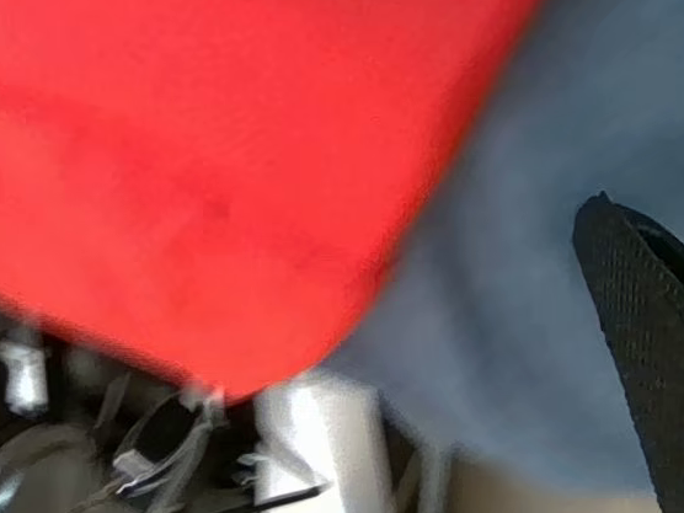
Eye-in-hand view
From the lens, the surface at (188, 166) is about 14.9 centimetres away.
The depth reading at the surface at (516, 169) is 13.7 centimetres.
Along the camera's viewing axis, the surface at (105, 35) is 14.5 centimetres out.
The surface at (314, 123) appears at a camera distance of 13.5 centimetres.
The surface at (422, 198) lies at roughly 15.4 centimetres from the camera.
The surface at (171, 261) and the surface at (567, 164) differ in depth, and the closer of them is the surface at (567, 164).
